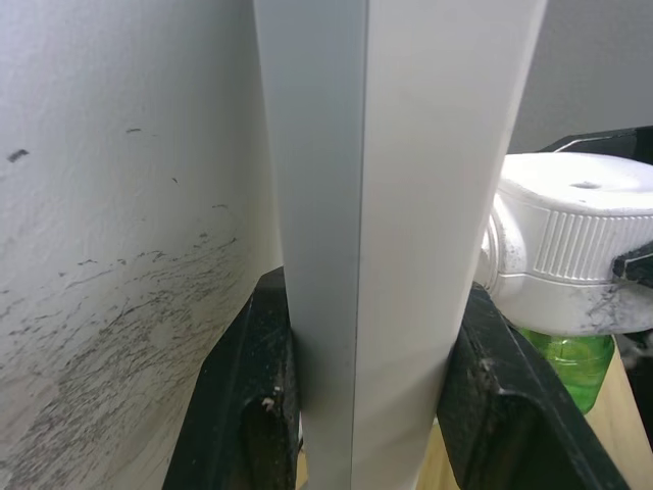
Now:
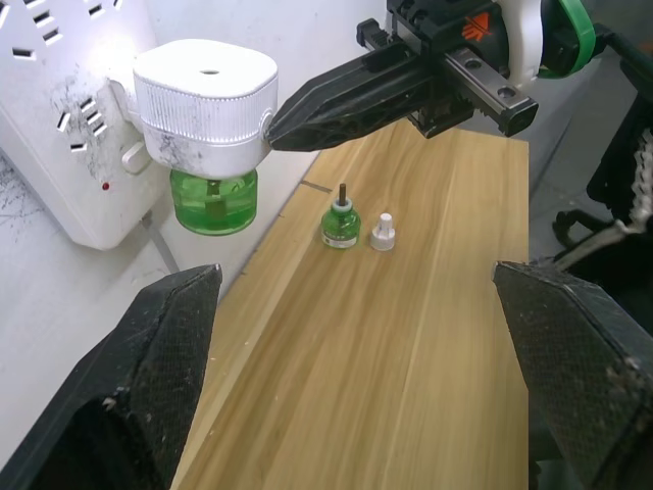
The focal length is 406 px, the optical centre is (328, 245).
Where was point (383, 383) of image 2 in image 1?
out of view
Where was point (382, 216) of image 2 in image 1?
hidden
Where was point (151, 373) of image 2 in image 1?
on the gripper
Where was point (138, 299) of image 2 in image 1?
on the gripper
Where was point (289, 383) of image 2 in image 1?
out of view
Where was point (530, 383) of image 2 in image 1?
on the gripper
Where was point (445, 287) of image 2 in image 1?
out of view
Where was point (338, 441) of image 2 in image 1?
out of view
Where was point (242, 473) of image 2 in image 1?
out of view
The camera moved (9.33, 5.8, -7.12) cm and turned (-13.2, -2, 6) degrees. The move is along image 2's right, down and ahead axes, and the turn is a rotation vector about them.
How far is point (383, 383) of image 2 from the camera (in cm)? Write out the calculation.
Same point in image 1: out of view, so can't triangulate
Estimated depth ≈ 34.9 cm
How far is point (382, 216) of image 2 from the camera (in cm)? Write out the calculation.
Same point in image 1: hidden, so can't triangulate
Estimated depth ≈ 43.5 cm
